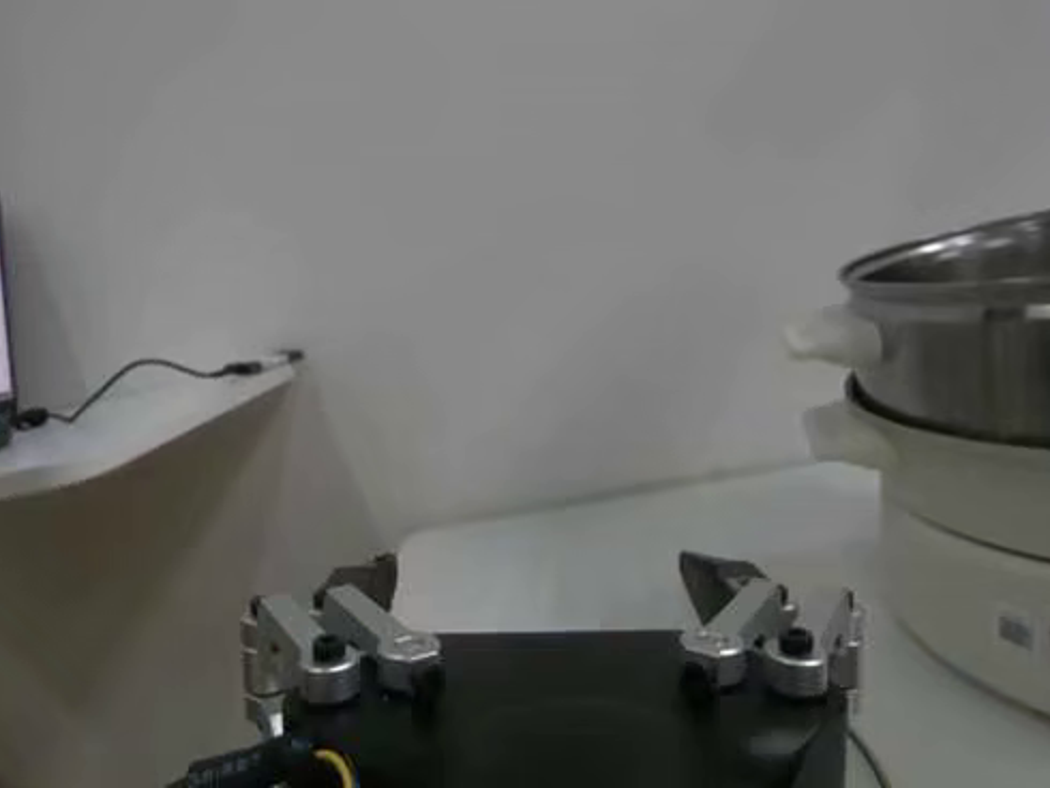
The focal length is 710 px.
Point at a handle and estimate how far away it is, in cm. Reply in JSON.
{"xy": [836, 337], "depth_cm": 37.9}
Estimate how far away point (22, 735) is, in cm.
92.8
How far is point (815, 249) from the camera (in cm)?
67.5
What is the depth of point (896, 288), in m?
0.343
